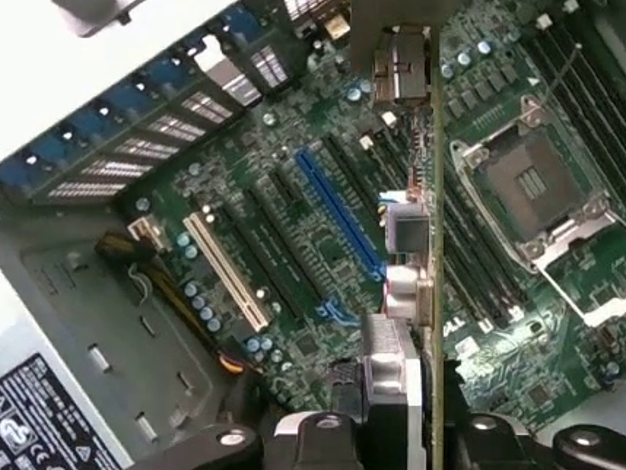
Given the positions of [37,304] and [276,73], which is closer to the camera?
[37,304]

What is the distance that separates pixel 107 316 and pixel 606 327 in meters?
0.307

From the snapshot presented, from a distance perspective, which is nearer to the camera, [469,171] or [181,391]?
[181,391]

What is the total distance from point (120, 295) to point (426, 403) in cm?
24.4

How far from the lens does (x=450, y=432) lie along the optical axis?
0.369 feet

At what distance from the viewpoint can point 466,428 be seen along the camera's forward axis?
10.9 centimetres

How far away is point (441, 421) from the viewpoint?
0.115m

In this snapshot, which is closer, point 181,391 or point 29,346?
point 29,346

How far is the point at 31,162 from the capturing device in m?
0.275

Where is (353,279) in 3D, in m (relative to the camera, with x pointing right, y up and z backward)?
(0.028, -0.029, -0.381)

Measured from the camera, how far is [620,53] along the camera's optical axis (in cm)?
35.3

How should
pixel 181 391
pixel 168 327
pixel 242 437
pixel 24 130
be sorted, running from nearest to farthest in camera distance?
1. pixel 242 437
2. pixel 24 130
3. pixel 181 391
4. pixel 168 327

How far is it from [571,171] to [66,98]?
29.9cm

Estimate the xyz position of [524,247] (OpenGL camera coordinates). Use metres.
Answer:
(0.138, -0.008, -0.366)

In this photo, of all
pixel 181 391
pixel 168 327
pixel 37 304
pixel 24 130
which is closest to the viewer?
pixel 24 130

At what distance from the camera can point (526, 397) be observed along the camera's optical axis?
378mm

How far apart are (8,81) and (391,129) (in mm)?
266

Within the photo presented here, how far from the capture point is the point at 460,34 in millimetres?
364

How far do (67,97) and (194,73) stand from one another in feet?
0.195

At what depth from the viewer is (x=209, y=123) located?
0.352 meters

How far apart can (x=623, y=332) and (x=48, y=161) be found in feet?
1.176

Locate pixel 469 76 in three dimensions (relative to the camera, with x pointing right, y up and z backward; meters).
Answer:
(0.102, 0.104, -0.365)

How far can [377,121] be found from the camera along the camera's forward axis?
0.358 m
